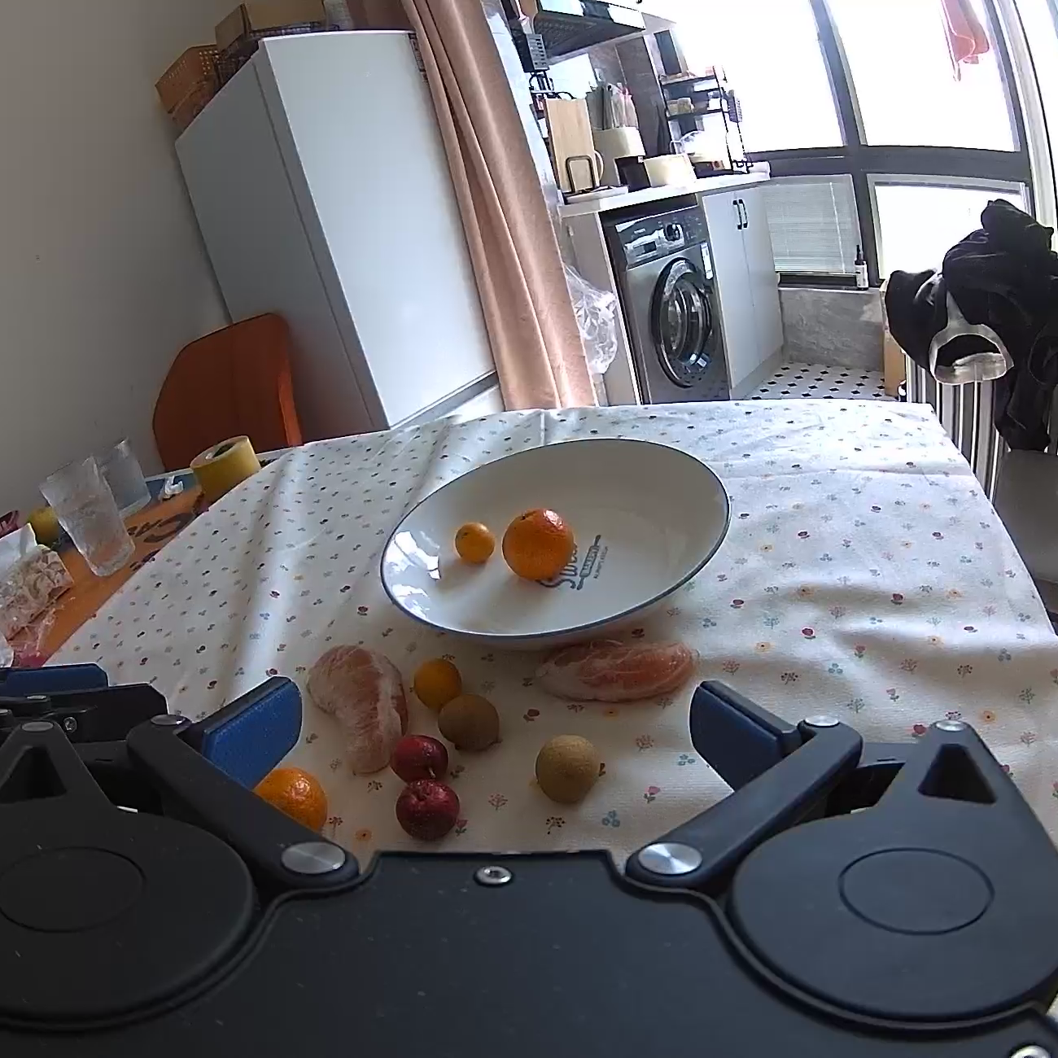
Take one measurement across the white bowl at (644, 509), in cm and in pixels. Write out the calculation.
Physical span ≈ 20.0 cm
Edge pixels: (381, 579), (728, 510)
Span in pixels = √((728 - 381)² + (579 - 510)²) = 354 px
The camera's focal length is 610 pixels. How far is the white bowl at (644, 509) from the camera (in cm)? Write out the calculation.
Distance = focal length · physical span / span in pixels = 610 · 20.0 / 354 = 34.5 cm
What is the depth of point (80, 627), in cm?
48.7
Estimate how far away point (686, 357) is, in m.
1.894
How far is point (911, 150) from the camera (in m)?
1.652
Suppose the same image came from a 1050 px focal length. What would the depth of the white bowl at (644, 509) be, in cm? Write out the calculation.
Distance = focal length · physical span / span in pixels = 1050 · 20.0 / 354 = 59.3 cm
